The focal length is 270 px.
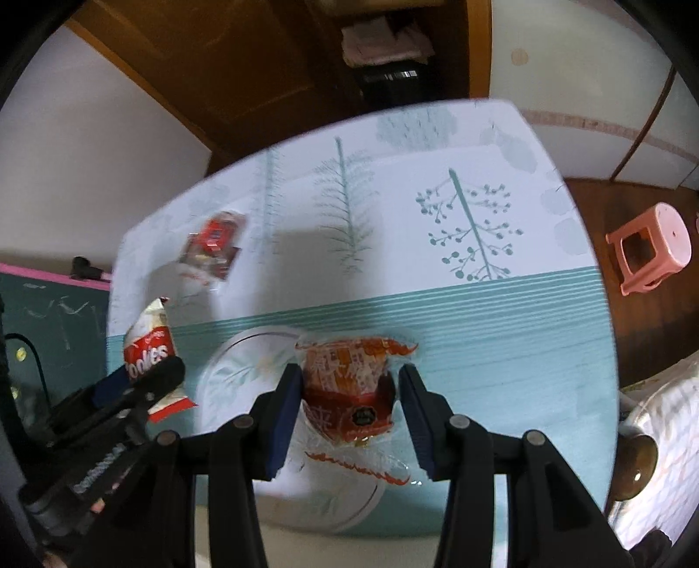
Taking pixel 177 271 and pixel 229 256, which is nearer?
pixel 229 256

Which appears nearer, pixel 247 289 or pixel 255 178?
pixel 247 289

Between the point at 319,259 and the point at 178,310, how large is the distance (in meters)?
0.187

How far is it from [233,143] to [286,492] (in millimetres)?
1652

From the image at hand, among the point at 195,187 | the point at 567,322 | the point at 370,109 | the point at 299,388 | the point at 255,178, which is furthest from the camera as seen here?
the point at 370,109

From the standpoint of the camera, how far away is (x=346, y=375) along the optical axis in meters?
0.110

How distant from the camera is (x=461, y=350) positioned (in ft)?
0.583

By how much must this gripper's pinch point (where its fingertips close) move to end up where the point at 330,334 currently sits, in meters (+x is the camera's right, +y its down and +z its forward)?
(-0.016, -0.010, 0.079)

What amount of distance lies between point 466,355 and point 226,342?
211 mm

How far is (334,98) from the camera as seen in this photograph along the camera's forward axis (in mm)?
1071

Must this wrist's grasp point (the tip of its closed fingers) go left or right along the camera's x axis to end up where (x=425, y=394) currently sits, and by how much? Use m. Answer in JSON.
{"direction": "right", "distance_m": 0.027}

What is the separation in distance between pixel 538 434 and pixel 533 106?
2.795 ft

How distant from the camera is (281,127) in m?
1.219

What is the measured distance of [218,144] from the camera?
1.242 metres

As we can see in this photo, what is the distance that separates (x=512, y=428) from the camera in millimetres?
153

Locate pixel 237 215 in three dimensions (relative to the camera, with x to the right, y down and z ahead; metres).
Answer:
(-0.124, -0.094, 0.266)

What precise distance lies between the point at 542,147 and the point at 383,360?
264mm

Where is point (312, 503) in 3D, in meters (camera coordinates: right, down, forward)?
(-0.032, 0.176, 0.182)

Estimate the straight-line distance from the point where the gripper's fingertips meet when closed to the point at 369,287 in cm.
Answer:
9.2

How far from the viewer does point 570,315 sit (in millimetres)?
155

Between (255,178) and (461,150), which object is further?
(255,178)

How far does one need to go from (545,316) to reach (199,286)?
33.0cm

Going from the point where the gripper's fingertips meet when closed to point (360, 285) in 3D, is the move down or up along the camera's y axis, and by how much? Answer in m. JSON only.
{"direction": "up", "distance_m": 0.048}

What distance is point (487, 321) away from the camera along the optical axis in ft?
0.577

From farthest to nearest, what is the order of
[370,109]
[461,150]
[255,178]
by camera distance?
[370,109], [255,178], [461,150]

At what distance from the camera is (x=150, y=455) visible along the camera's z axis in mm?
53

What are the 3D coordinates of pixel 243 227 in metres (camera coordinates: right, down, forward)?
(-0.112, -0.077, 0.259)
